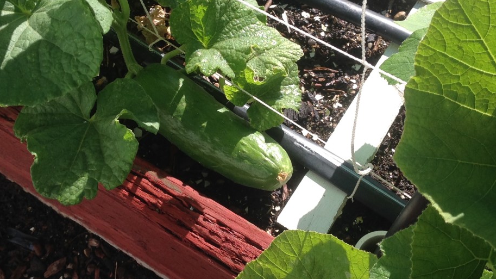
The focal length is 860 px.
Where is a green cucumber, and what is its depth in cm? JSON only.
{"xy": [214, 131], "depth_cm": 86.3}
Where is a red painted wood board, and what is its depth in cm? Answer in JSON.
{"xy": [133, 211], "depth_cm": 82.3}
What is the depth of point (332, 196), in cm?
89.5
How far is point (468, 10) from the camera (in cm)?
59.3
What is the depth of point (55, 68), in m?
0.683
